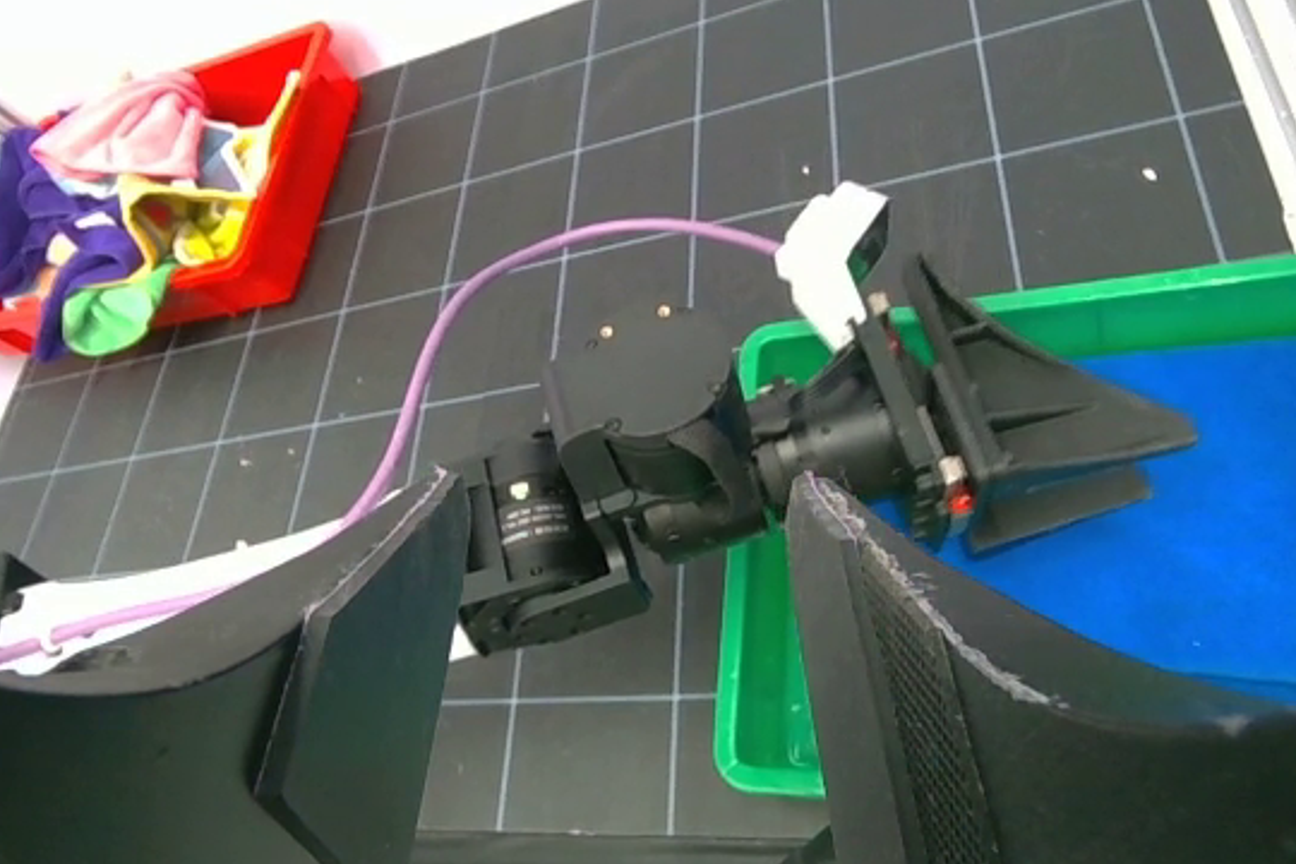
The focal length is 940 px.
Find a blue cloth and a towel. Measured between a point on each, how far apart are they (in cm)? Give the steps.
Blue cloth: at (1251, 577), depth ≈ 41.8 cm
Towel: at (138, 130), depth ≈ 81.3 cm
Gap across the image ≈ 77.6 cm
Depth gap = 81.3 - 41.8 = 39.5 cm
Total distance = √(gap across the image² + depth gap²) = √(77.6² + 39.5²) = 87.1 cm
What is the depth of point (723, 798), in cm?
48.4
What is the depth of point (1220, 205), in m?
0.521
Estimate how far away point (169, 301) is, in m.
0.835
